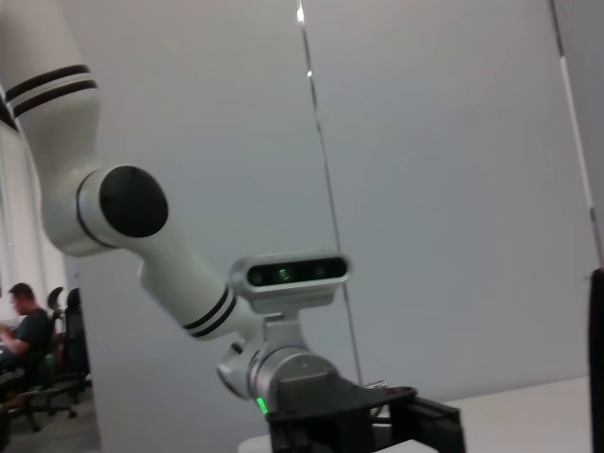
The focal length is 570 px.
[INFO] nearer item, pixel (562, 373) vs the seated person at (24, 330): Pixel (562, 373)
[INFO] pixel (17, 239) camera range: 482.0 centimetres
[INFO] pixel (171, 19) z-depth: 87.3 centimetres
[INFO] pixel (510, 372) z-depth: 90.0 centimetres
[INFO] pixel (486, 162) camera range: 90.6 centimetres
[INFO] real distance pixel (171, 19) to the seated person at (24, 330): 377.1 centimetres
[INFO] pixel (195, 144) observed depth: 87.2 centimetres
